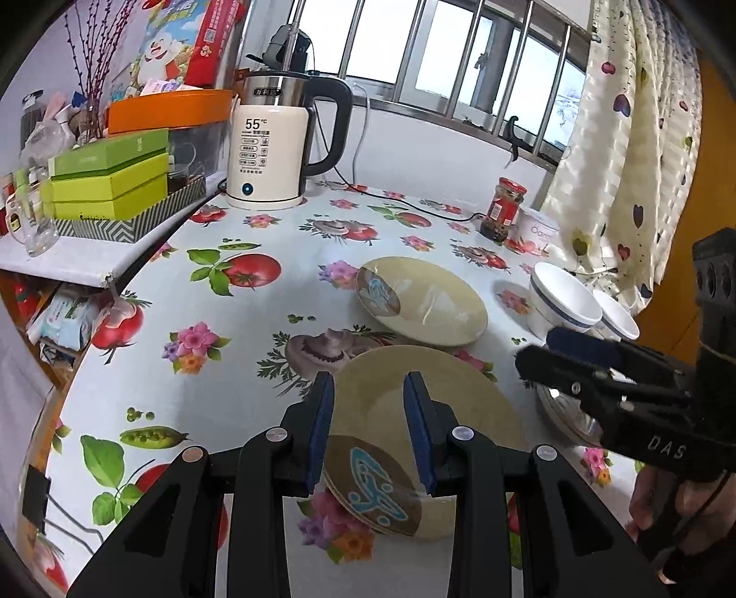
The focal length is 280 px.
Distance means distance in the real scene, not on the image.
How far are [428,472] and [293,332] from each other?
0.630ft

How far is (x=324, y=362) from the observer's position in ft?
0.740

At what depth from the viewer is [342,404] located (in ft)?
0.586

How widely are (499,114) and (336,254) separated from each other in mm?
622

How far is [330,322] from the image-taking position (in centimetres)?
26.1

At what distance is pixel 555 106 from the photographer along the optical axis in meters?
0.579

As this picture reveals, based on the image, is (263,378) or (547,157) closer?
(263,378)

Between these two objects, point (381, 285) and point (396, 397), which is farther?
point (381, 285)

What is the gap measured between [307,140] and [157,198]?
0.280m

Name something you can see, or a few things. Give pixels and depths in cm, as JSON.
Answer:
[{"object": "cream kettle", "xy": [269, 152], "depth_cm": 37.1}, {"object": "red-lidded jar", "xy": [504, 207], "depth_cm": 51.0}]

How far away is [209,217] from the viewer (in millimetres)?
376

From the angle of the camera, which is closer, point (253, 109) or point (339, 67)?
point (253, 109)

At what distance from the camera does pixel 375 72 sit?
0.535m

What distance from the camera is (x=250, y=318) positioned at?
24.2 centimetres

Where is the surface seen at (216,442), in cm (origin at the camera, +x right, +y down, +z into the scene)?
(-9.8, 8.8, 15.2)

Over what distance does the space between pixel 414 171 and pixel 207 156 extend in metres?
0.514

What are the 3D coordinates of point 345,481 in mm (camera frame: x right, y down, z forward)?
(-11, 95, 134)

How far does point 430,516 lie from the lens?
0.134 m
